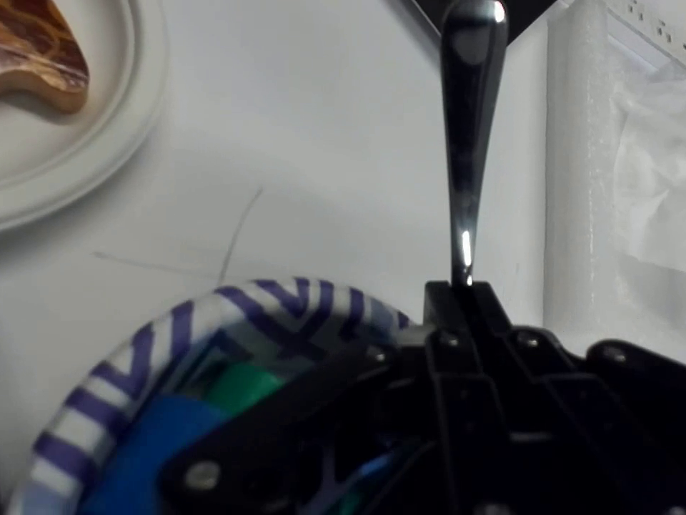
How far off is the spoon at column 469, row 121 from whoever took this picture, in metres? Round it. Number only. 0.14
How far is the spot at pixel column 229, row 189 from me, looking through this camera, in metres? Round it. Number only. 0.20
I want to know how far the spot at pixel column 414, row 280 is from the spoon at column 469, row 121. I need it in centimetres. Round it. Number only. 11
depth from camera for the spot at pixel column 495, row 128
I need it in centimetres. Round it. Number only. 30
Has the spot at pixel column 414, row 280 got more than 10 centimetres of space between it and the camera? yes
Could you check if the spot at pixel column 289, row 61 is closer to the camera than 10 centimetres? no
